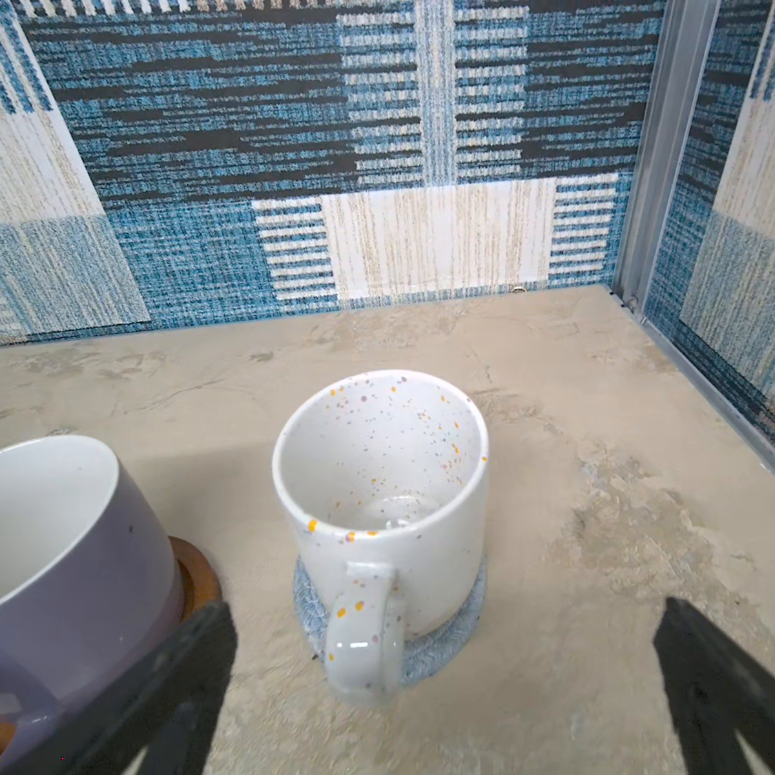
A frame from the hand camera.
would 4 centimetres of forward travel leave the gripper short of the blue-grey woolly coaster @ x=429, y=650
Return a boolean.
true
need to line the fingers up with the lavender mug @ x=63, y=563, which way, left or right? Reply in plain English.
In this image, the lavender mug @ x=63, y=563 sits on the gripper's left.
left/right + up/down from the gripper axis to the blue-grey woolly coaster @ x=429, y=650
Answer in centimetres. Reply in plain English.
The alignment correction needed for the blue-grey woolly coaster @ x=429, y=650 in the end effector's frame is 0.9 centimetres to the left and 11.6 centimetres down.
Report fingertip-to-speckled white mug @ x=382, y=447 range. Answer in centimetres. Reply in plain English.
The distance from the fingertips to the speckled white mug @ x=382, y=447 is 15.2 centimetres.
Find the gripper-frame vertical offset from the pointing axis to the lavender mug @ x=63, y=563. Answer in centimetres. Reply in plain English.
The up/down offset of the lavender mug @ x=63, y=563 from the tool axis, in the gripper's frame, is 3.6 centimetres down.
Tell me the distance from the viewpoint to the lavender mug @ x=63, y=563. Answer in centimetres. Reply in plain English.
From the viewpoint of this photo, the lavender mug @ x=63, y=563 is 15.6 centimetres away.
